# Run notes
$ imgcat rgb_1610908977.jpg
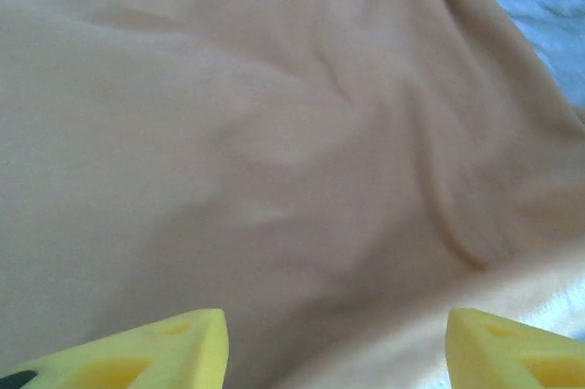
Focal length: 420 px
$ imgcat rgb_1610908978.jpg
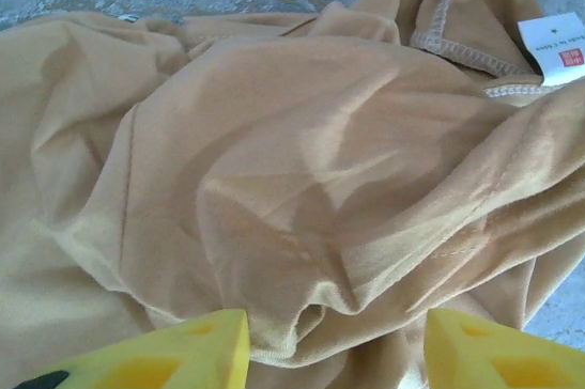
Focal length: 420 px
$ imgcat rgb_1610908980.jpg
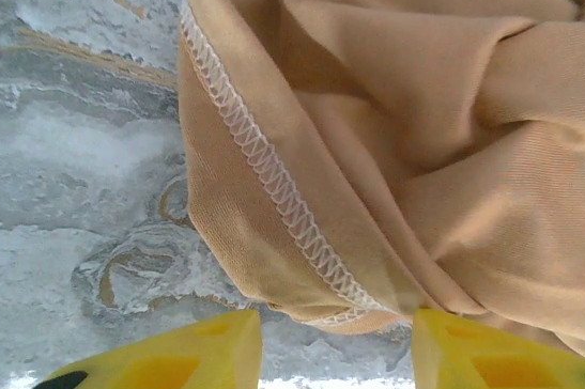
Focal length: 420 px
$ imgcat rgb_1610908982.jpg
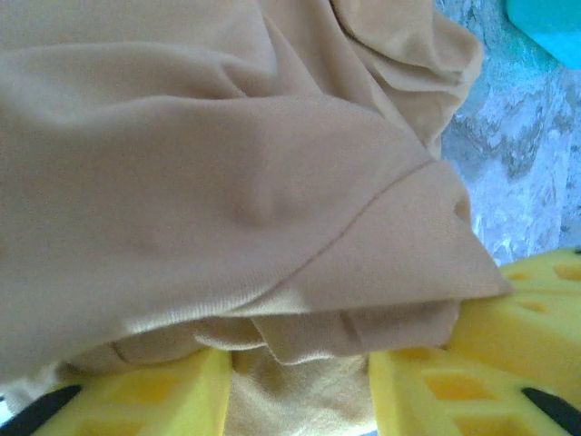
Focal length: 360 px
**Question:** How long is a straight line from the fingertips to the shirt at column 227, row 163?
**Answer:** Roughly 0.052 m

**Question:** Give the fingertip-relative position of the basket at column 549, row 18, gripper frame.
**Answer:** Right by 0.179 m, up by 0.092 m, forward by 0.224 m

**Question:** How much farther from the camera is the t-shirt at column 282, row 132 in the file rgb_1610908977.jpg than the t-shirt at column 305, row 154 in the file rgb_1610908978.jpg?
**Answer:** 0.078 m

